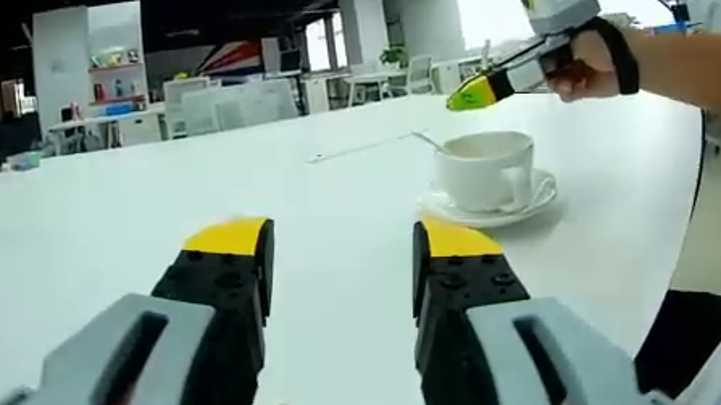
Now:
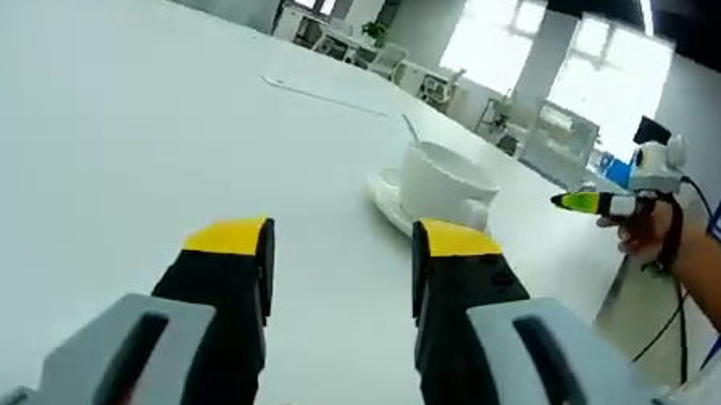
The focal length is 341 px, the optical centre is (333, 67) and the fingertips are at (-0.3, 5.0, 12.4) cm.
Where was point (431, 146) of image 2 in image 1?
[456, 141]
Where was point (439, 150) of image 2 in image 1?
[464, 142]
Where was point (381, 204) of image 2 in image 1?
[439, 213]
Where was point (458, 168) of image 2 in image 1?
[487, 146]
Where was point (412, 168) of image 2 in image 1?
[446, 170]
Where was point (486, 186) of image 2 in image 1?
[516, 149]
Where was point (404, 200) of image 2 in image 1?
[456, 200]
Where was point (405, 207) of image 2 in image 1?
[457, 206]
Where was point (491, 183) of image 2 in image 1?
[524, 141]
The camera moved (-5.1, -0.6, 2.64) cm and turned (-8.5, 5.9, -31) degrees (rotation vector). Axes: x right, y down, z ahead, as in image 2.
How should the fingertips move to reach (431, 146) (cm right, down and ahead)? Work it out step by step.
Match in image 1: (456, 141)
Lens distortion: small
With the camera's turn undone = (456, 141) rotated by (8.5, -5.9, 31) degrees = (377, 131)
Disparity in x = 377 − 431 = -54 px
Pixels from centre = 377 − 333 = 44 px
Depth = (focal length × move right − pixels from centre × move ahead) / disparity = (341 × (-5.1) − 44 × 2.64) / (-54) = (-1739.1 − 116.16) / (-54) = -1855.26 / (-54) = 34.4 cm
Right of the camera ≈ 10.3 cm
Down from the camera ≈ 8.2 cm
Offset = (right, down, depth) − fingertips = (10.3, 8.2, 34.4) − (-0.3, 5.0, 12.4) = (10.6, 3.2, 22.0) cm
Between the fingers? no
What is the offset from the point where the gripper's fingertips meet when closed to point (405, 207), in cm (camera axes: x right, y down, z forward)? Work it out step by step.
Match in image 1: (457, 206)
Lens distortion: noticeable, but triangulation still works here
With the camera's turn undone = (457, 206) rotated by (8.5, -5.9, 31) degrees = (346, 181)
Disparity in x = 346 − 405 = -59 px
Pixels from centre = 346 − 333 = 13 px
Depth = (focal length × move right − pixels from centre × move ahead) / disparity = (341 × (-5.1) − 13 × 2.64) / (-59) = (-1739.1 − 34.32) / (-59) = -1773.42 / (-59) = 30.1 cm
Right of the camera ≈ 6.8 cm
Down from the camera ≈ 13.2 cm
Offset = (right, down, depth) − fingertips = (6.8, 13.2, 30.1) − (-0.3, 5.0, 12.4) = (7.1, 8.2, 17.7) cm
Between the fingers? no
